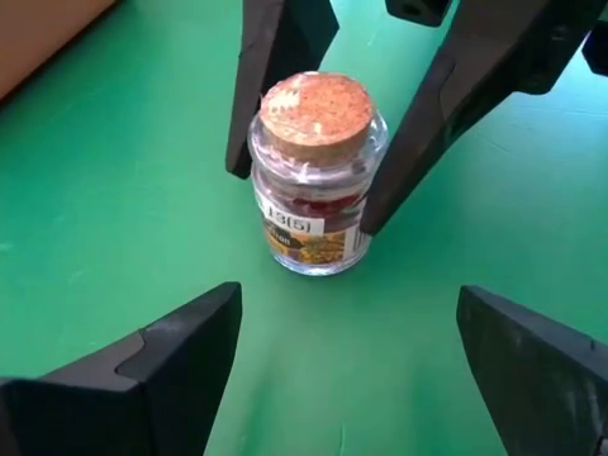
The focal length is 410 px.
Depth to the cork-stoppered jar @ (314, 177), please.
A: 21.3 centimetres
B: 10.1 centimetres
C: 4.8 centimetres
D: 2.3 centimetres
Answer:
B
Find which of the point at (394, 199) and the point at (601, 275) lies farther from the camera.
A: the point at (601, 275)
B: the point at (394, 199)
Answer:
A
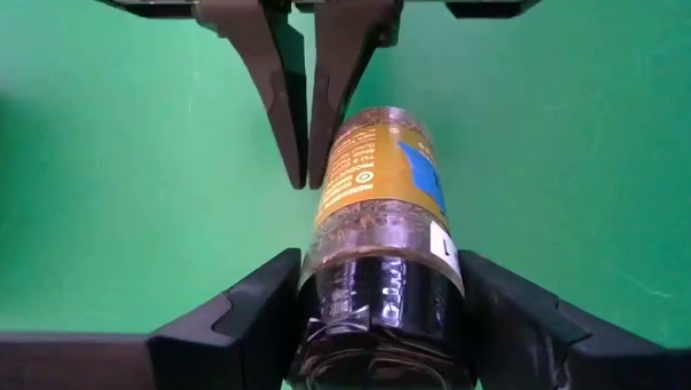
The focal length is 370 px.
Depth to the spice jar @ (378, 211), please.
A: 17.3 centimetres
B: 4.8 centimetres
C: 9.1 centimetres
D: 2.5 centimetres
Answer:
C
